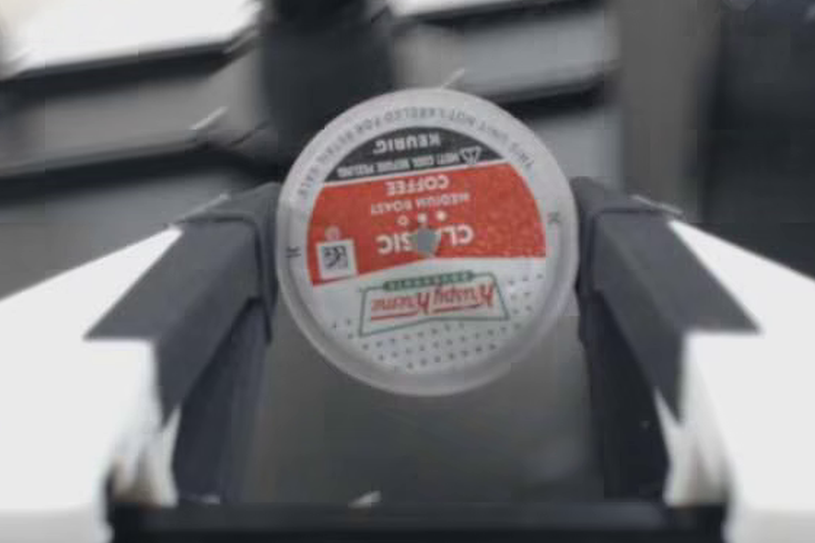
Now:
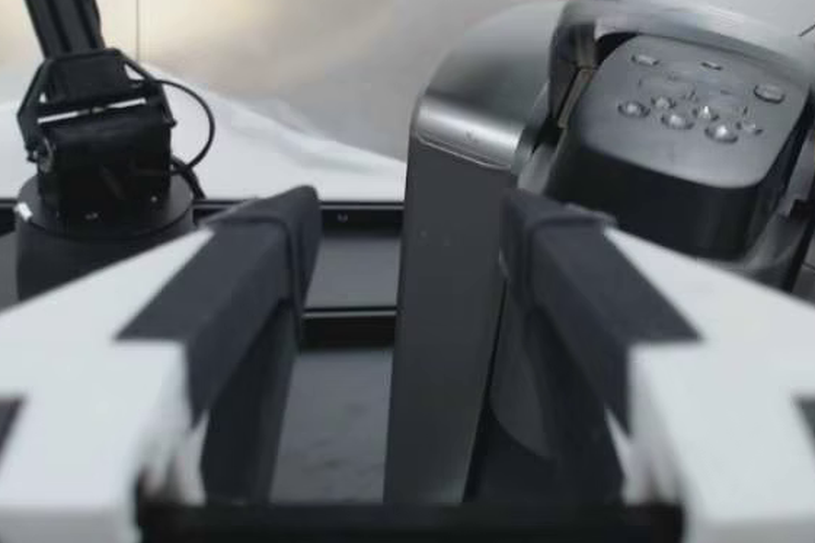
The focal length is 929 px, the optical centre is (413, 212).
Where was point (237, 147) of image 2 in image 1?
out of view
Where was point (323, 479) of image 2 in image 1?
hidden
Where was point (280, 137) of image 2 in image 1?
out of view
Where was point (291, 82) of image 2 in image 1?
out of view
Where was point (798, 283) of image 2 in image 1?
out of view
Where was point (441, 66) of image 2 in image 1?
out of view
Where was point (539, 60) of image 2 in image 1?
out of view
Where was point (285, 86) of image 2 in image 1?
out of view
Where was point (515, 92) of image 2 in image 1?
out of view
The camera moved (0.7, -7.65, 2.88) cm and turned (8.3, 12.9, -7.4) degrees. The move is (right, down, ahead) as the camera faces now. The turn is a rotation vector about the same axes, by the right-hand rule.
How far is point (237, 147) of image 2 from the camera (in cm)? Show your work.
Same point in image 1: out of view, so can't triangulate
Depth ≈ 99.8 cm
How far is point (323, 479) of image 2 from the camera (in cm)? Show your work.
Same point in image 1: hidden, so can't triangulate
Depth ≈ 60.3 cm
